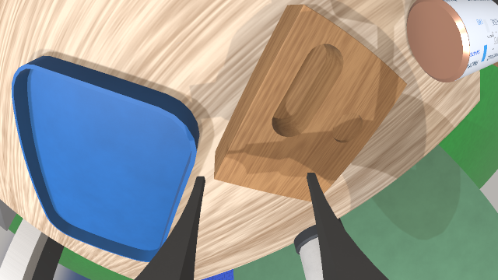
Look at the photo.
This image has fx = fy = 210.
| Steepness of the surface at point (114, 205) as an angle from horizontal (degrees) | 0 |
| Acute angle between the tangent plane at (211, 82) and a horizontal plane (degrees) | 0 |
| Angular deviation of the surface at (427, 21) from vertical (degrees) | 0 |
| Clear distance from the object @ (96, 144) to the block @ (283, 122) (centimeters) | 2 |
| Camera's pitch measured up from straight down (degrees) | 35 |
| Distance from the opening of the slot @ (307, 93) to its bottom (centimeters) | 3 |
